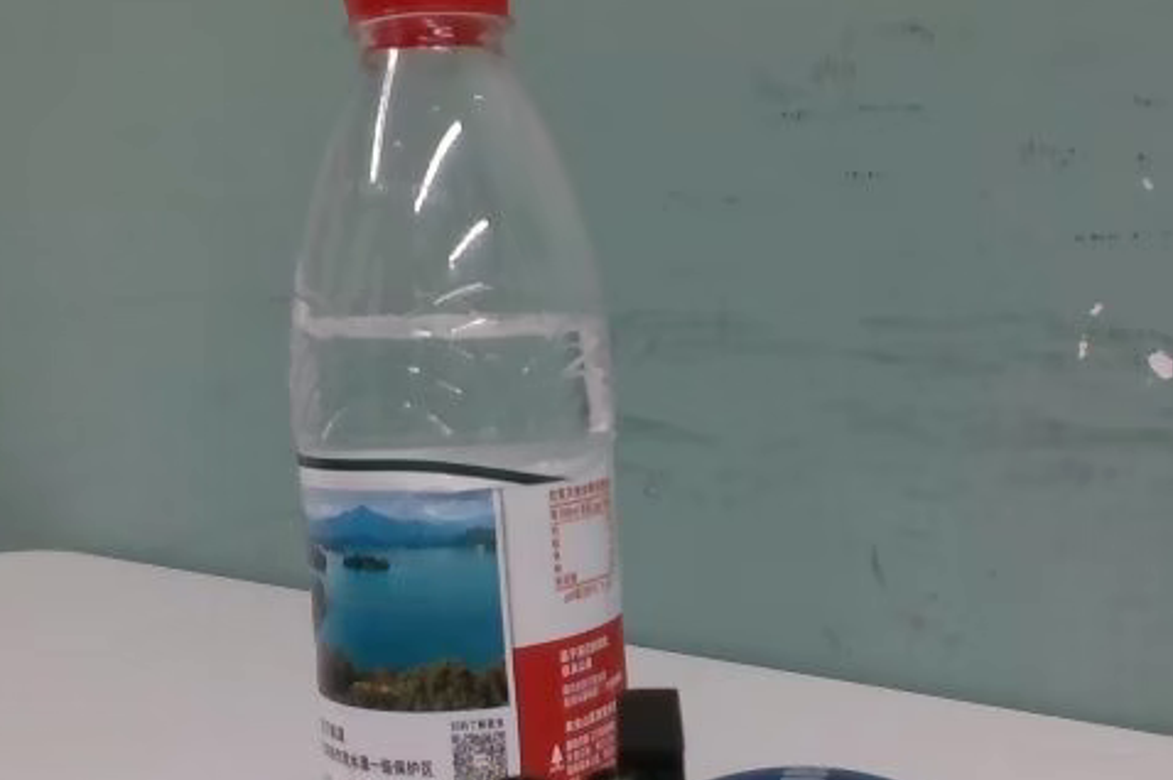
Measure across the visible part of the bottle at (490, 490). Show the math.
Physical size ≈ 6.0 cm
Edge pixels: (302, 501), (613, 483)
Size in pixels = sqrt((613 - 302)^2 + (501 - 483)^2) = 312 px
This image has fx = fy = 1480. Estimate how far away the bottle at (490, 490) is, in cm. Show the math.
Depth = focal length * physical size / size in pixels = 1480 * 6.0 / 312 = 28.5 cm
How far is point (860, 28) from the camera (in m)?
0.539
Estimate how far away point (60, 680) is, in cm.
63.4
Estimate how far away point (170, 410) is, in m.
0.861
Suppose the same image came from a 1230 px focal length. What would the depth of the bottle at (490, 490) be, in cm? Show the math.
Depth = focal length * physical size / size in pixels = 1230 * 6.0 / 312 = 23.7 cm
